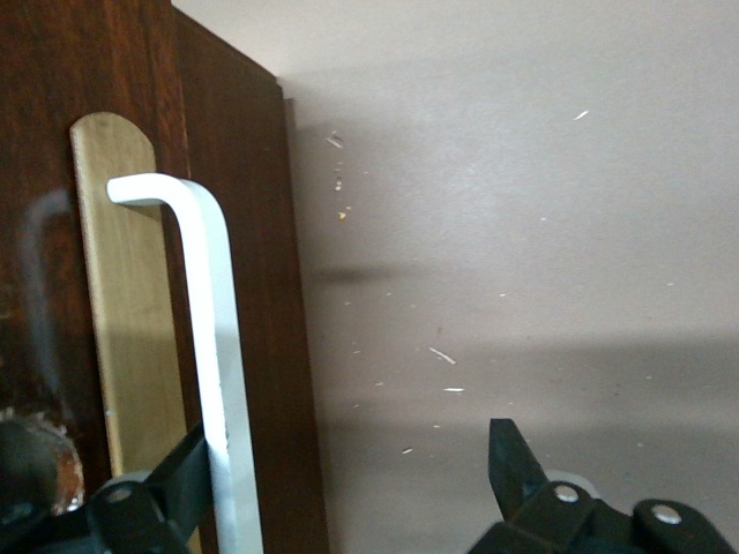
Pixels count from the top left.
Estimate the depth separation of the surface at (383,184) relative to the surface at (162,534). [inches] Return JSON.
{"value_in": 6.9}
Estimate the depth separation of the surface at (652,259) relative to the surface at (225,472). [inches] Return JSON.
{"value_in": 3.7}
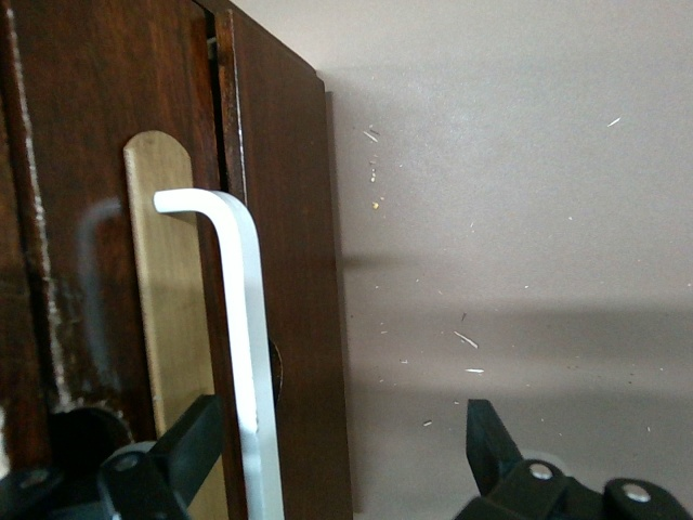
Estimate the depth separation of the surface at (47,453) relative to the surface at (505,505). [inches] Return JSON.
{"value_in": 0.8}
